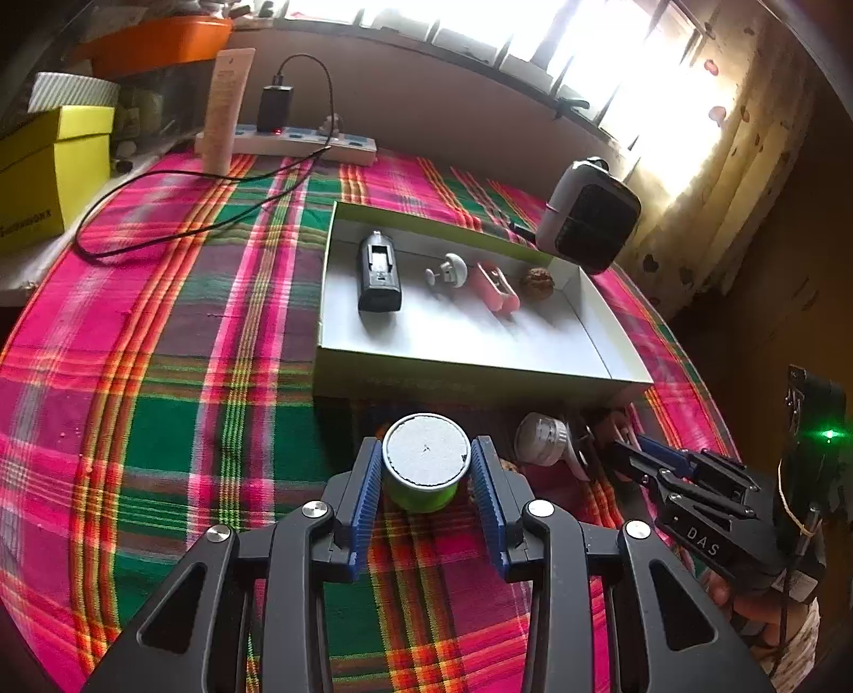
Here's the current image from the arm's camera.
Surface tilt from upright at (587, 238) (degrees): 4
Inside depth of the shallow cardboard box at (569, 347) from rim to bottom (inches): 1.4
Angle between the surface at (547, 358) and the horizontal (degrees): 1
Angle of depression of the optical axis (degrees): 43
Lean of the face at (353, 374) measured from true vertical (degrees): 1
